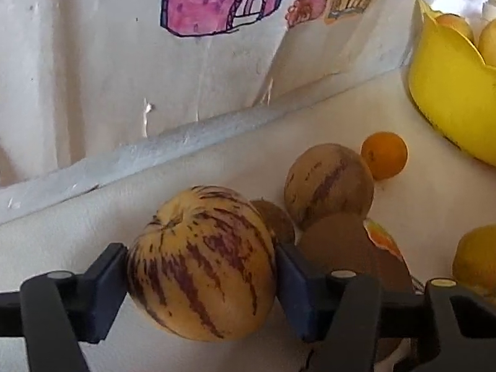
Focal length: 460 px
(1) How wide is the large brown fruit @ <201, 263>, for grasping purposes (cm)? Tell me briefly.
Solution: It measures about 4.5 cm.
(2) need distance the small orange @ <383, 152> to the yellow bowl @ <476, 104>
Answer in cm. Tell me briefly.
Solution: My estimate is 14.8 cm.
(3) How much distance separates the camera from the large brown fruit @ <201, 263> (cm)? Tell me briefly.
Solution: Approximately 12.9 cm.
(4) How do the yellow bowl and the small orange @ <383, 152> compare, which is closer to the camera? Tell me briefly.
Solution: The small orange sits closer.
